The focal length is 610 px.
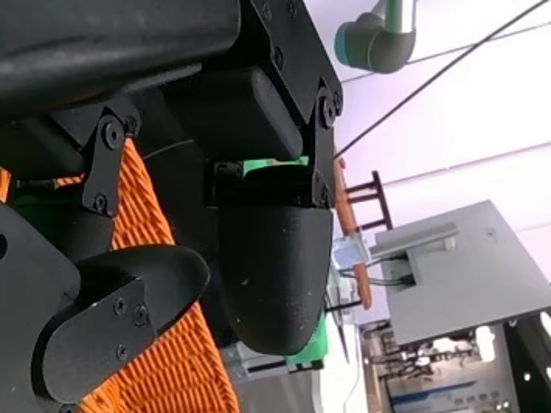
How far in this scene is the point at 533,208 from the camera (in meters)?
2.289

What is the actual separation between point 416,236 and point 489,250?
200mm

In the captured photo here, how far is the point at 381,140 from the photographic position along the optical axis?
7.033 feet

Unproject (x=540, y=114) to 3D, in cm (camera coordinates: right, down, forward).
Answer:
(89.6, -31.2, 207.9)

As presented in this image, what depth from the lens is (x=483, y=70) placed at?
6.779ft

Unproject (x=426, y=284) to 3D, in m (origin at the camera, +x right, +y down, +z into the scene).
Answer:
(0.361, 0.189, 1.476)

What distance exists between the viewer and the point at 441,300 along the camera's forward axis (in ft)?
4.623

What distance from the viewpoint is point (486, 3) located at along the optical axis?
1.991 m

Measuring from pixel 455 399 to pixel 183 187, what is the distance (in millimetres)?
5250

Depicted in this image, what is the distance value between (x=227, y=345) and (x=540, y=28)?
1605mm

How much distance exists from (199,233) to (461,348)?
4.969m

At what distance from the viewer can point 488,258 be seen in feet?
4.884

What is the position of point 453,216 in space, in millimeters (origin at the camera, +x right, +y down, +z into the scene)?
(494, 28, 1705)

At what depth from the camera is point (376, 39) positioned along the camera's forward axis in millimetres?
1492

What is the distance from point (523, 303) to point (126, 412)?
1.057 metres

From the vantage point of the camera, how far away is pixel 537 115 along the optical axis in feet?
6.828

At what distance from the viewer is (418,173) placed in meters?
2.167

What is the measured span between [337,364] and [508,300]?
400 millimetres
